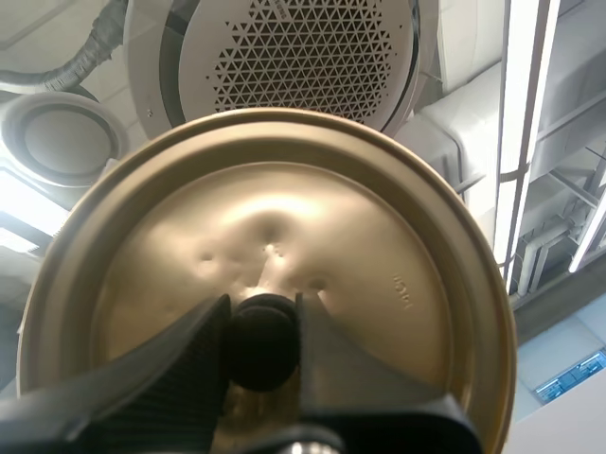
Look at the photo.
- How far away from the viewer does the gold lid seen at <380, 273> sit? No need to be exact. Tell me briefly.
- 15 cm from the camera.
- In this picture, how far from the camera is pixel <35, 216>? No need to be exact. Tell me briefly.
- 106 cm, roughly.
- Is pixel <121, 270> out past 20 cm from the camera?
- No
